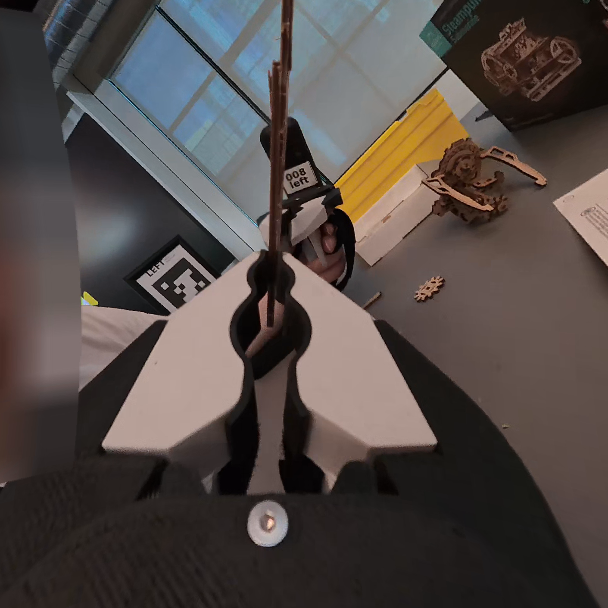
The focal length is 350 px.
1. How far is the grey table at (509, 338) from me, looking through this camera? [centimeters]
It's about 20.8 centimeters away.
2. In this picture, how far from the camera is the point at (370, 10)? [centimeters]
256.8 centimeters.
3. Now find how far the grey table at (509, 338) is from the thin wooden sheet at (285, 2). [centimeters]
That's roughly 21.1 centimeters.
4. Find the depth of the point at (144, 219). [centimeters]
The camera is 159.4 centimeters from the point at (144, 219).
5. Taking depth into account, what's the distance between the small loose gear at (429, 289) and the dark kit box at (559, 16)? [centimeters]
It comes to 23.5 centimeters.
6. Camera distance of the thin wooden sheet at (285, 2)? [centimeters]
15.7 centimeters.
